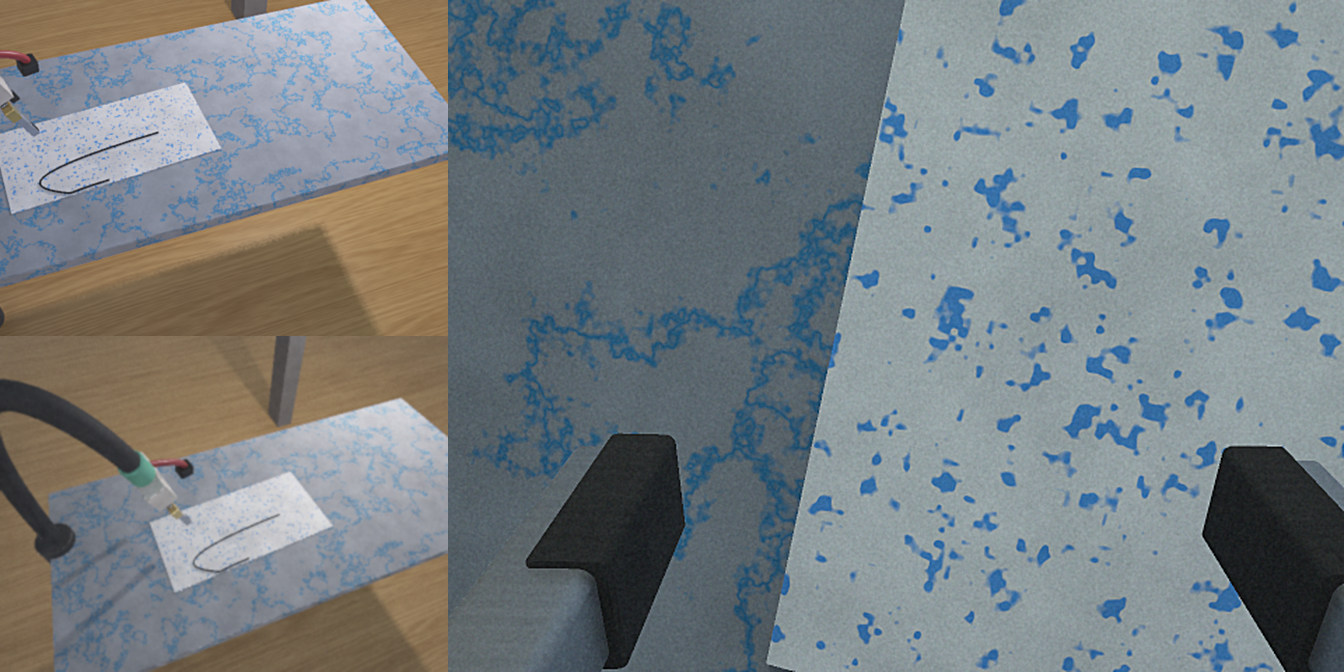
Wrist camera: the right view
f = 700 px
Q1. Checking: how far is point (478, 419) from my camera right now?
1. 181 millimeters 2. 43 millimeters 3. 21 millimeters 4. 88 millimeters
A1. 1

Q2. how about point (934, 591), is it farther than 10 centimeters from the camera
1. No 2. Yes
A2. 2

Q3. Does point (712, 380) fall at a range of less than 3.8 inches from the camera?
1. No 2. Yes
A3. 1

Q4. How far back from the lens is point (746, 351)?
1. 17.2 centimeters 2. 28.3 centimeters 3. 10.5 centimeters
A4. 1

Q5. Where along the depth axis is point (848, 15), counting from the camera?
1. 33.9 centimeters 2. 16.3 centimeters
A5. 2

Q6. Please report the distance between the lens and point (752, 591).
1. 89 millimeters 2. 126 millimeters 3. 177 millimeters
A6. 3

